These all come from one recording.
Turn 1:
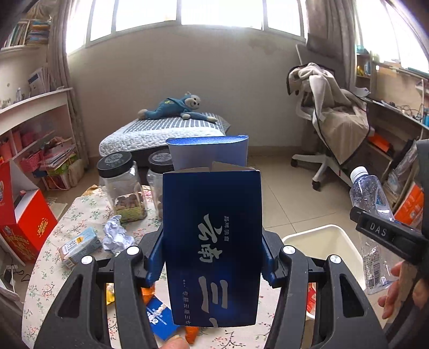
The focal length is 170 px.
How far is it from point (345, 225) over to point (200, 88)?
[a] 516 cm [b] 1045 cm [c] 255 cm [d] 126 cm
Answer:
[d] 126 cm
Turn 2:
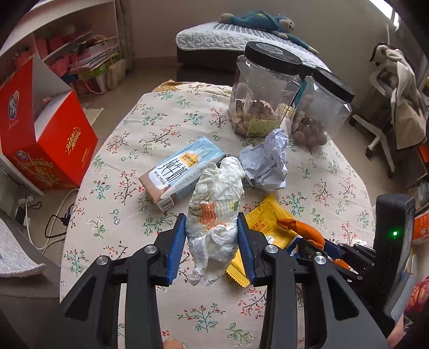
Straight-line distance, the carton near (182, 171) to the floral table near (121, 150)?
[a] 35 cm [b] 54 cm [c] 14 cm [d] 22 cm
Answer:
[c] 14 cm
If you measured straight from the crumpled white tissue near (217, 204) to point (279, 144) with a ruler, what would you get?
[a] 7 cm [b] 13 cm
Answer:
[b] 13 cm
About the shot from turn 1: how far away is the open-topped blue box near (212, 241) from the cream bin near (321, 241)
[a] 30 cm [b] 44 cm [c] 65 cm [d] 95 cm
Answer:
[b] 44 cm
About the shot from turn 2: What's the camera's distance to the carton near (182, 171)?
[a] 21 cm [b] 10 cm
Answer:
[a] 21 cm
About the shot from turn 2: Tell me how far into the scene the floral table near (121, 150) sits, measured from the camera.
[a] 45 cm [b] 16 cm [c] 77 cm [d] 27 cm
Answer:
[d] 27 cm
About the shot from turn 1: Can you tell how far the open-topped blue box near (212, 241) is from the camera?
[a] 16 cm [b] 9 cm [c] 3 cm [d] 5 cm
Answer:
[b] 9 cm
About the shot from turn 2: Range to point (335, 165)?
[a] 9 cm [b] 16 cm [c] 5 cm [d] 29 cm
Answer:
[d] 29 cm
